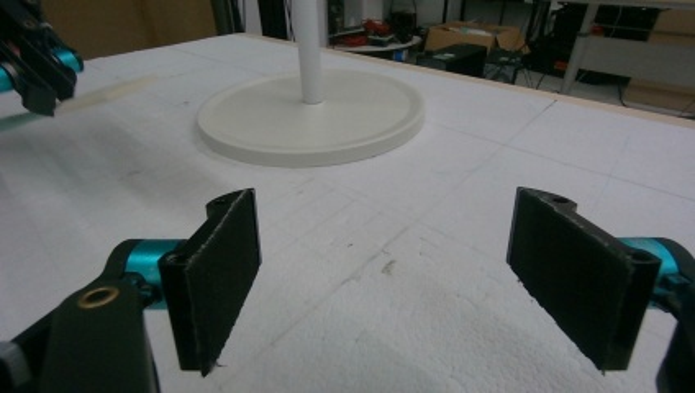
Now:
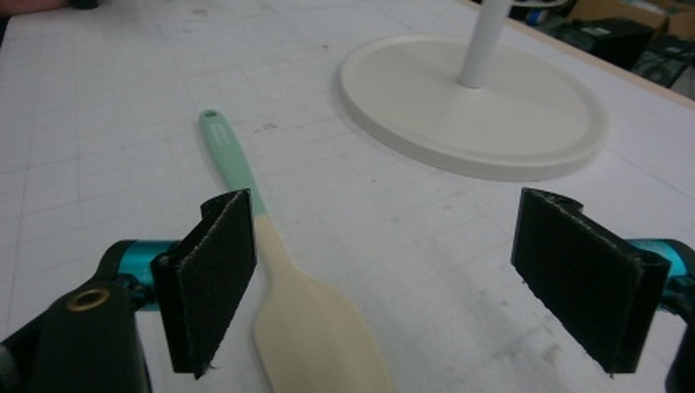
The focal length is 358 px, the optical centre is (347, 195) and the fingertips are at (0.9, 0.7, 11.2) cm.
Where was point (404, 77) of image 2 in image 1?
[255, 109]
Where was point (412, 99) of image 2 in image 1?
[263, 122]
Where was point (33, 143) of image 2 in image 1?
out of view
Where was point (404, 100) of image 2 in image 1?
[256, 125]
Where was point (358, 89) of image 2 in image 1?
[215, 126]
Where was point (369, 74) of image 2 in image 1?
[225, 113]
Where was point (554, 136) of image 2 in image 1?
[383, 121]
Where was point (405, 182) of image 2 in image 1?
[264, 184]
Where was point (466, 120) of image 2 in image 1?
[310, 126]
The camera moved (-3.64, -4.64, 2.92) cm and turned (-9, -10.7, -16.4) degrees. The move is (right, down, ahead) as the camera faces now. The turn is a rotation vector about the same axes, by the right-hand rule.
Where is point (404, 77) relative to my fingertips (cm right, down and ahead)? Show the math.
In image 1: (255, 109)
Lens distortion: small
Without the rotation = (255, 109) rotated by (9, 10.7, 16.4) degrees = (357, 36)
Shift in x = 357 - 404 = -47 px
Pixels from centre = 357 - 347 = 10 px
Depth = (focal length * move right - pixels from centre * move ahead) / shift = (358 * (-3.64) - 10 * 2.92) / (-47) = (-1303.12 - 29.2) / (-47) = -1332.32 / (-47) = 28.3 cm
Right of the camera = (x - centre x) * depth / focal length = (404 - 347) * 28.3 / 358 = 4.5 cm
Down from the camera = (y - centre y) * depth / focal length = (77 - 195) * 28.3 / 358 = -9.3 cm
Offset = (right, down, depth) - fingertips = (4.5, -9.3, 28.3) - (0.9, 0.7, 11.2) = (3.6, -10.0, 17.1) cm
Is that point where the fingertips would close? no
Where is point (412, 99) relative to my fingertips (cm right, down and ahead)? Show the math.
In image 1: (263, 122)
Lens distortion: small
Without the rotation = (263, 122) rotated by (9, 10.7, 16.4) degrees = (361, 52)
Shift in x = 361 - 412 = -51 px
Pixels from centre = 361 - 347 = 14 px
Depth = (focal length * move right - pixels from centre * move ahead) / shift = (358 * (-3.64) - 14 * 2.92) / (-51) = (-1303.12 - 40.88) / (-51) = -1344 / (-51) = 26.4 cm
Right of the camera ≈ 4.8 cm
Down from the camera ≈ -7.2 cm
Offset = (right, down, depth) - fingertips = (4.8, -7.2, 26.4) - (0.9, 0.7, 11.2) = (3.9, -7.9, 15.2) cm
Is that point where the fingertips would close? no
